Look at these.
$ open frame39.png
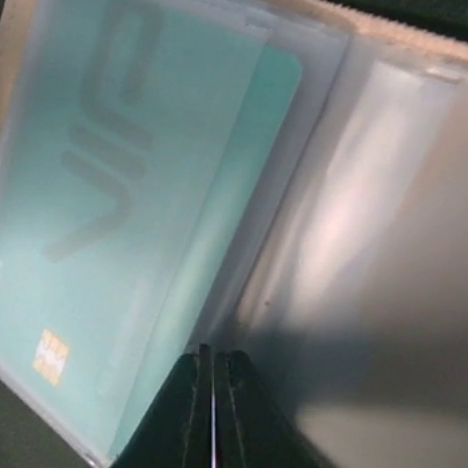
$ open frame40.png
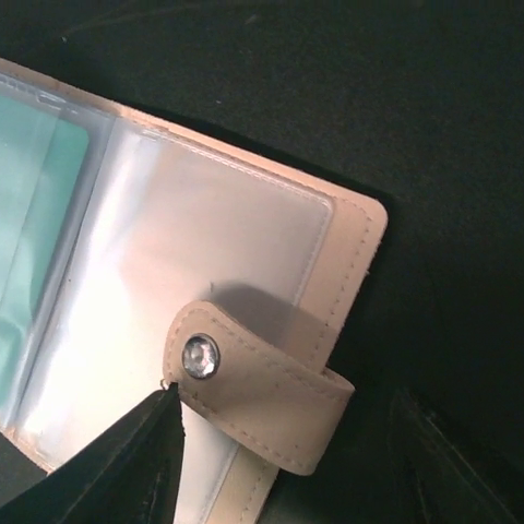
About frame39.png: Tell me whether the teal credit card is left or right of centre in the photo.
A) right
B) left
B
